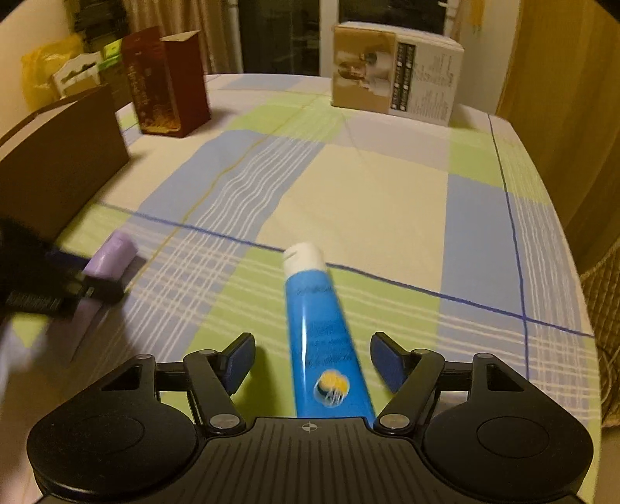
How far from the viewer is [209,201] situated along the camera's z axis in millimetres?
256

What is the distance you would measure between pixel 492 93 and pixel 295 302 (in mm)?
644

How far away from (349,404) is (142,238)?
8.66 inches

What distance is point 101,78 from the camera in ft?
2.345

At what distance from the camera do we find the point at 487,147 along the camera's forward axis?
32.8cm

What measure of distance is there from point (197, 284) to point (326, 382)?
12.3 centimetres

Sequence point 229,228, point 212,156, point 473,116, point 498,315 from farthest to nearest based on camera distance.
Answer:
point 473,116 > point 212,156 > point 229,228 > point 498,315

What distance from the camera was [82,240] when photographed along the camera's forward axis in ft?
0.758

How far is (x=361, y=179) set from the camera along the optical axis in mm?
271

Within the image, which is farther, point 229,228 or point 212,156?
point 212,156

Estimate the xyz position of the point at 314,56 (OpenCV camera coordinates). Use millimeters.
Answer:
(99, -1982, 2198)

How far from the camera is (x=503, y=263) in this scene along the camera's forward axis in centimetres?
20.4

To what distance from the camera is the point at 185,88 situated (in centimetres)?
30.6

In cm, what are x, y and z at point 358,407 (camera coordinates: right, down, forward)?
(2.4, 6.1, 11.2)

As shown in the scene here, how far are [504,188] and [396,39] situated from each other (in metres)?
0.239

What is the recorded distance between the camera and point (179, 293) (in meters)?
0.194

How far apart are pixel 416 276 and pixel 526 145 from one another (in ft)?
1.707

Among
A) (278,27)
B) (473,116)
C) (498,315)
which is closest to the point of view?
(498,315)

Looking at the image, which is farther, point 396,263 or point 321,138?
point 321,138

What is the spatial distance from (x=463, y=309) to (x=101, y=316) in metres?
0.271

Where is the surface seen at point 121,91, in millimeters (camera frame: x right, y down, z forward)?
(-751, -718, 842)

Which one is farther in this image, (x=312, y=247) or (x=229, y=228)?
(x=229, y=228)

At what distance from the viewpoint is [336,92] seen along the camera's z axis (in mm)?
370
